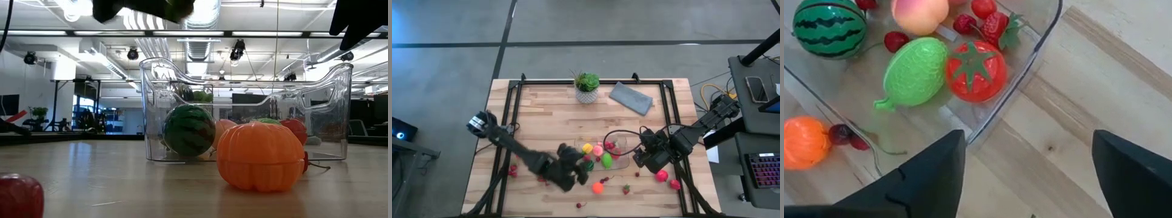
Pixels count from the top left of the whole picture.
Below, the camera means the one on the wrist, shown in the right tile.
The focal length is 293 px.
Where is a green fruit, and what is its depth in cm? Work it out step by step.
Location: (913, 71)
Edge pixels: (904, 105), (929, 37)
Span in the image = √((929 − 904)² + (105 − 37)²) = 72 px
True span ≈ 6.5 cm
Depth = focal length × true span / span in the image = 293 × 6.5 / 72 = 26.5 cm
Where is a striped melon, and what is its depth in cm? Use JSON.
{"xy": [829, 24], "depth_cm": 26.3}
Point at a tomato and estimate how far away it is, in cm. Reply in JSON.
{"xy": [976, 71], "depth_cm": 23.8}
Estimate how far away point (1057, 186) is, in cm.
26.5
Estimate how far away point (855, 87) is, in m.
0.309
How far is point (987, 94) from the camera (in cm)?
24.6
